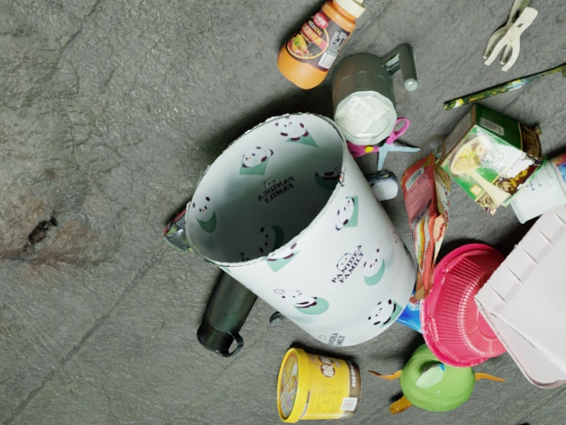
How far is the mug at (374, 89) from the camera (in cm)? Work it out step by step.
Endpoints: (367, 52), (367, 146)
Real span ≈ 12.1 cm
Span in pixels = 146 - 52 = 94 px
Focal length ≈ 810 px
Distance from the camera = focal length * real span / span in pixels = 810 * 12.1 / 94 = 104.3 cm
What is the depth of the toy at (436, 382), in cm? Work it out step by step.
Endpoints: (369, 371), (503, 381)
Real span ≈ 22.2 cm
Span in pixels = sqrt((503 - 369)^2 + (381 - 371)^2) = 134 px
Distance from the camera = focal length * real span / span in pixels = 810 * 22.2 / 134 = 134.2 cm
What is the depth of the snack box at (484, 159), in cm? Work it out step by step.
Endpoints: (537, 125), (473, 199)
Real span ≈ 13.3 cm
Span in pixels = sqrt((537 - 473)^2 + (199 - 125)^2) = 98 px
Distance from the camera = focal length * real span / span in pixels = 810 * 13.3 / 98 = 109.9 cm
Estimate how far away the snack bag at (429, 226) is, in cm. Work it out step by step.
Endpoints: (416, 162), (426, 296)
Real span ≈ 18.2 cm
Span in pixels = sqrt((426 - 416)^2 + (296 - 162)^2) = 134 px
Distance from the camera = focal length * real span / span in pixels = 810 * 18.2 / 134 = 110.0 cm
